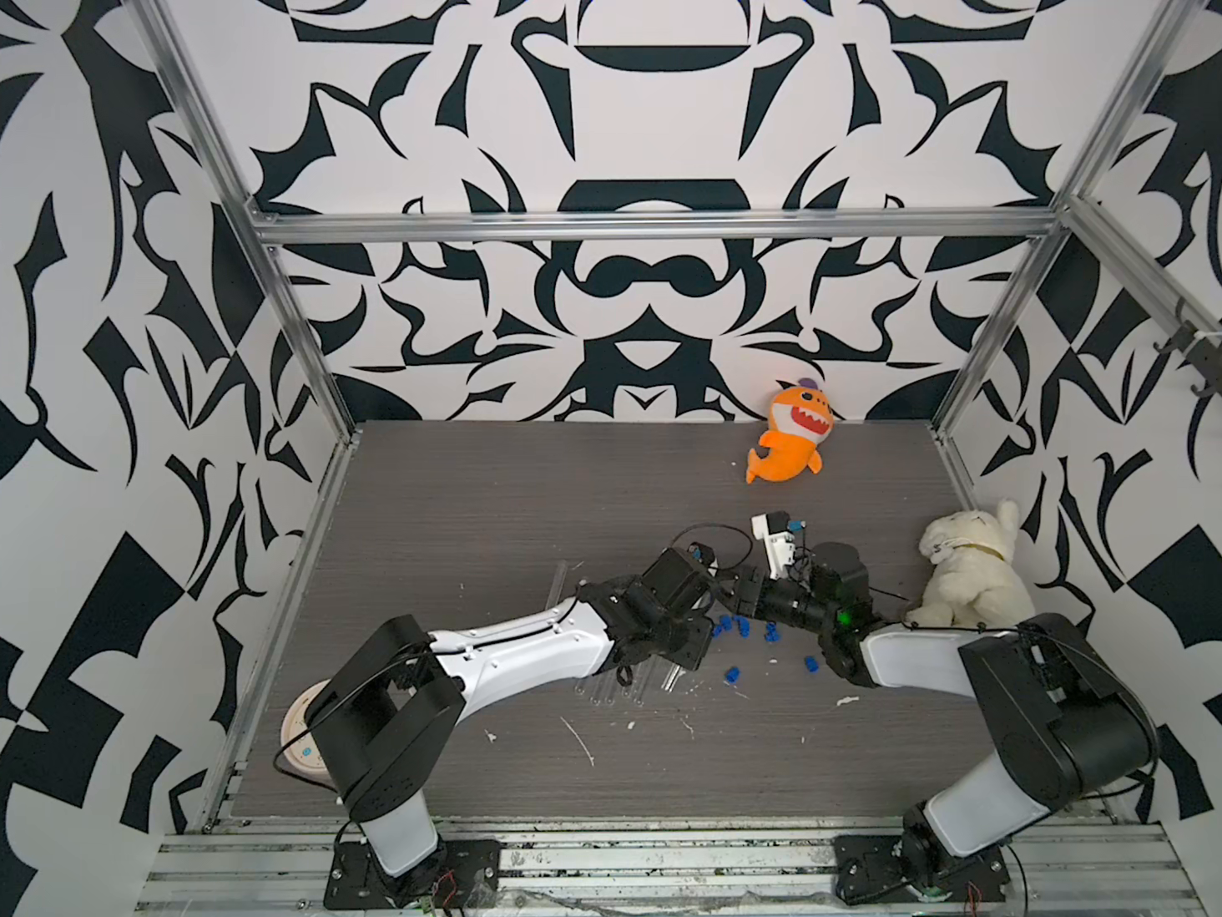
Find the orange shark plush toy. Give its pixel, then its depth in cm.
(800, 418), 114.2 cm
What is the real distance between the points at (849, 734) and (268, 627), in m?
0.902
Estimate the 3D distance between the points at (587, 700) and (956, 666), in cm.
49.2
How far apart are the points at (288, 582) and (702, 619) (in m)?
0.730
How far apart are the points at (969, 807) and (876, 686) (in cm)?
13.7
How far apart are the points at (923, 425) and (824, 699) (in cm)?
65.4
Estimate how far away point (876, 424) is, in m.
1.269
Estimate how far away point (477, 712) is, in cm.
51.3
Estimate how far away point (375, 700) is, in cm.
48.8
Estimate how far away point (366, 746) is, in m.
0.456
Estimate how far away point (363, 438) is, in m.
1.240
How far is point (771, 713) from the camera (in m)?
0.891
